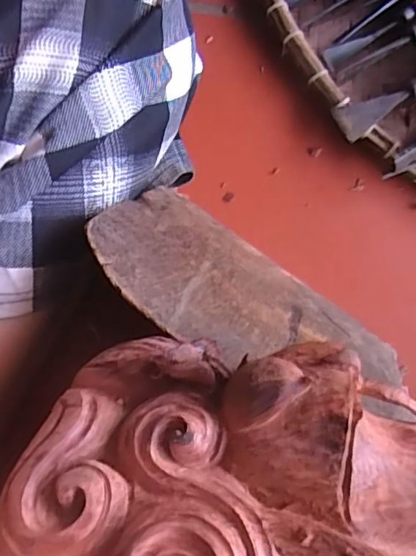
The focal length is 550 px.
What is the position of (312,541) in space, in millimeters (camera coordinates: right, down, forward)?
(33, 83, 184)

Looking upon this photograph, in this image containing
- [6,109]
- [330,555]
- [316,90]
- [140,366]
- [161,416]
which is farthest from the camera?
[316,90]

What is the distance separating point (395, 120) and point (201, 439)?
30.1cm

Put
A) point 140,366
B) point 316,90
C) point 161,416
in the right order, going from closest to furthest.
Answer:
point 161,416
point 140,366
point 316,90

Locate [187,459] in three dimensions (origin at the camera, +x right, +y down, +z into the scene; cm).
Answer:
(-0.7, 6.5, 20.6)

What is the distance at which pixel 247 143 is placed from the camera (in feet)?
1.334

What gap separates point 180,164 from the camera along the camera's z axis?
381mm

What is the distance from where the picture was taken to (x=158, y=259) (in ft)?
0.975

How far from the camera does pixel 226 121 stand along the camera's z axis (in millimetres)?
416

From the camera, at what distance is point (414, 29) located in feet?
1.247

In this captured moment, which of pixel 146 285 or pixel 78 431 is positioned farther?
pixel 146 285

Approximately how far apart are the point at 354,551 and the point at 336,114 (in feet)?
0.963

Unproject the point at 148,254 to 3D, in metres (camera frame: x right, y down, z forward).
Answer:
(-0.032, -0.013, 0.295)

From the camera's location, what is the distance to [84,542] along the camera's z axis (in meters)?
0.191

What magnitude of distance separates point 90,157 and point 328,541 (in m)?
0.213

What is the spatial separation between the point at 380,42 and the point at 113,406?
1.066 ft

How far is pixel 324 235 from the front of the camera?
410mm

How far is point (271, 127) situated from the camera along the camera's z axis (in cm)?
40.4

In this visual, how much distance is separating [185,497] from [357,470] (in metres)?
0.060

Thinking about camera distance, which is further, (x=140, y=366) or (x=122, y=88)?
(x=122, y=88)

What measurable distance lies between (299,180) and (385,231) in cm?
7.4

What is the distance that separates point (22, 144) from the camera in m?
0.283

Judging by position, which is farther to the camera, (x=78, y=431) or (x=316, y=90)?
(x=316, y=90)
